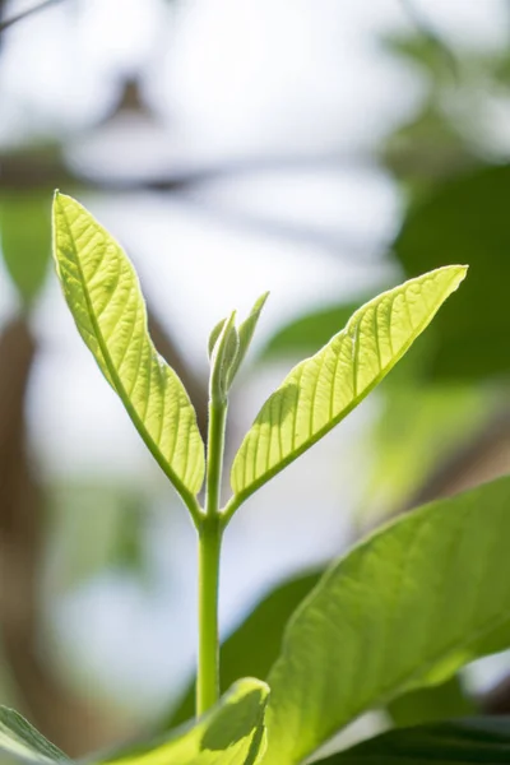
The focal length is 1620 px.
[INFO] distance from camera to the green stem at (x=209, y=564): 28.3 cm.
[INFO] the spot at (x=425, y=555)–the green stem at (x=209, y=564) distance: 5.2 cm.
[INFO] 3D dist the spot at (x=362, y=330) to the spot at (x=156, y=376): 3.8 cm.
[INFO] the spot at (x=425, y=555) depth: 31.6 cm.
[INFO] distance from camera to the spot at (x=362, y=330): 28.5 cm.
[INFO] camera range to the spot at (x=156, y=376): 29.0 cm.
